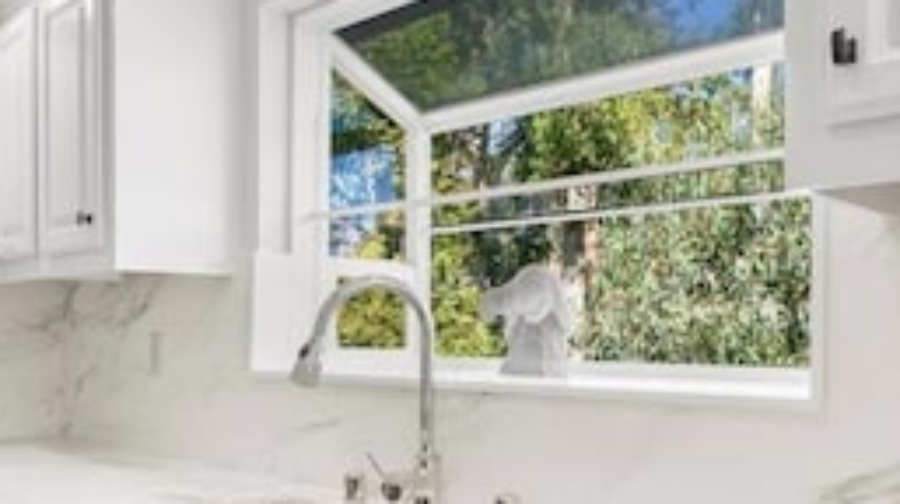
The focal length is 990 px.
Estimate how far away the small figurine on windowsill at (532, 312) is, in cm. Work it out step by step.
Endpoints: (537, 262), (537, 377)
Actual span ≈ 21.5 cm
Span in the image = 377 - 262 = 115 px
Distance from the camera = focal length * actual span / span in the image = 990 * 21.5 / 115 = 185.1 cm
